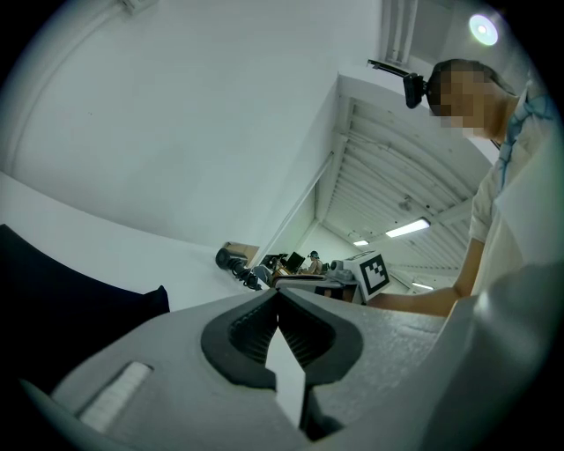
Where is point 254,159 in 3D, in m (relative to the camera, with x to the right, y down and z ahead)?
(-0.137, -0.352, 0.695)

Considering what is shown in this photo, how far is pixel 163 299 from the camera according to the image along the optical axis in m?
0.18

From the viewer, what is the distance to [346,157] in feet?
6.22

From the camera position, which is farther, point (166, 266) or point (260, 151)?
point (260, 151)

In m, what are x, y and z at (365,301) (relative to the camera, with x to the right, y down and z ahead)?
(0.131, 0.120, 0.164)

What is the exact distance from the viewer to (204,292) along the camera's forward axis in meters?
0.29

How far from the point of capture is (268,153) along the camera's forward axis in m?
0.76

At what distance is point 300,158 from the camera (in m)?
1.15

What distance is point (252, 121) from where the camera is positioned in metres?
0.53

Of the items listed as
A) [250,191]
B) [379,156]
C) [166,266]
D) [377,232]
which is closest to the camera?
[166,266]

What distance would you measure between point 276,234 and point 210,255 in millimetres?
1271

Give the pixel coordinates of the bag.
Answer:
(61, 282)

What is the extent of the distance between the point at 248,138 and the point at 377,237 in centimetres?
420.8

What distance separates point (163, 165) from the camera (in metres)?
0.34

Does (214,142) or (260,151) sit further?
(260,151)

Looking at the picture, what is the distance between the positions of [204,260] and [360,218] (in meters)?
3.70

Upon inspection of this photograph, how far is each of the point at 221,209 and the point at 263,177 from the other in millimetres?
348

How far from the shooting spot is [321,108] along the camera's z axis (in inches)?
35.08
